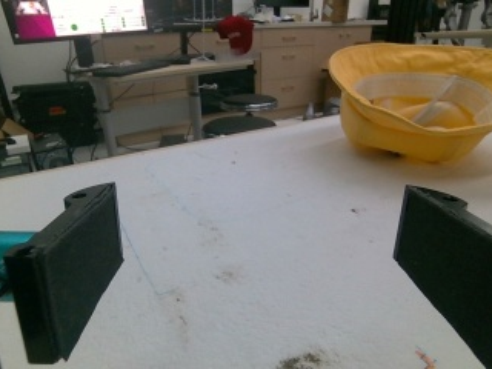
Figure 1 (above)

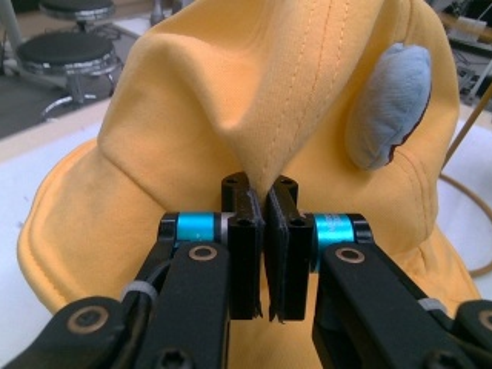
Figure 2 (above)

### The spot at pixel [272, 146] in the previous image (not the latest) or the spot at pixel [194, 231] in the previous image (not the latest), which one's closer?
the spot at pixel [194, 231] in the previous image (not the latest)

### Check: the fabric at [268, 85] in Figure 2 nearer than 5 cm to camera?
Nope.

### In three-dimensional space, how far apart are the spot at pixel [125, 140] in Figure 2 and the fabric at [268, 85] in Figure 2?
6.9 cm or so.

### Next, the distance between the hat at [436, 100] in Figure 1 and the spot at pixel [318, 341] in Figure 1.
It's about 36.9 cm.

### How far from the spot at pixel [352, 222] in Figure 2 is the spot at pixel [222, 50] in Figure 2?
They're about 10.9 cm apart.

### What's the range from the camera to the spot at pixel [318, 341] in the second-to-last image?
16.2 cm from the camera.

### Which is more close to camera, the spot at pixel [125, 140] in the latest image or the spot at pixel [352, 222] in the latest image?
Going with the spot at pixel [352, 222] in the latest image.

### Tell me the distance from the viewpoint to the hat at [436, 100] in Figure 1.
The camera is 42.0 cm from the hat at [436, 100] in Figure 1.

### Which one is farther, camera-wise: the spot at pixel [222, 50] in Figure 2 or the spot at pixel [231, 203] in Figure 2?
The spot at pixel [222, 50] in Figure 2, it's more distant.

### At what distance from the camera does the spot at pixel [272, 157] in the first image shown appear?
That's 40.0 cm.

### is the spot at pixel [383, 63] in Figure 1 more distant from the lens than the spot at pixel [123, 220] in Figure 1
Yep.

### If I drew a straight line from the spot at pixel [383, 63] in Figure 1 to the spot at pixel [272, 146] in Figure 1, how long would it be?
The distance is about 18.1 cm.

